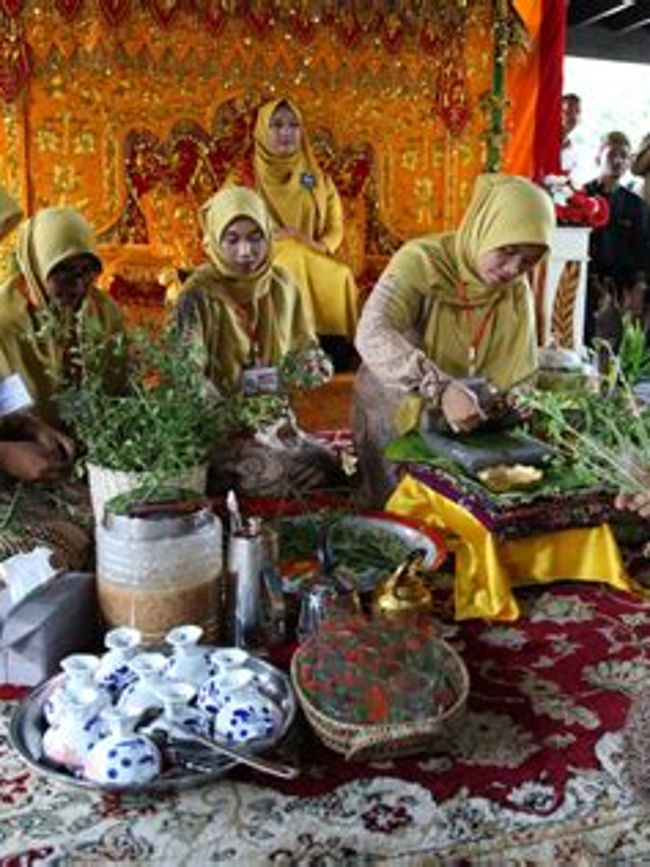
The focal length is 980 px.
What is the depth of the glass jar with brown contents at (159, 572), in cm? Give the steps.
Opposite edges: (159, 514), (159, 637)
True span: about 26.5 cm
Span in the image = 637 - 514 = 123 px
Depth = focal length * true span / span in the image = 980 * 26.5 / 123 = 211.1 cm
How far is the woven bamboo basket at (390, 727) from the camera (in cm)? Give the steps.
Opposite edges: (296, 696), (470, 692)
True span: about 32.9 cm
Span in the image = sqrt((470 - 296)^2 + (696 - 692)^2) = 174 px
Depth = focal length * true span / span in the image = 980 * 32.9 / 174 = 185.3 cm
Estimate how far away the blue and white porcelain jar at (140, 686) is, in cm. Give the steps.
Opposite edges: (142, 651), (142, 710)
True span: about 10.9 cm
Span in the image = 710 - 651 = 59 px
Depth = focal length * true span / span in the image = 980 * 10.9 / 59 = 181.1 cm
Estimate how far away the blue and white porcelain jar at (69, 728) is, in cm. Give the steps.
Opposite edges: (77, 692), (77, 770)
True span: about 14.0 cm
Span in the image = 770 - 692 = 78 px
Depth = focal length * true span / span in the image = 980 * 14.0 / 78 = 175.9 cm
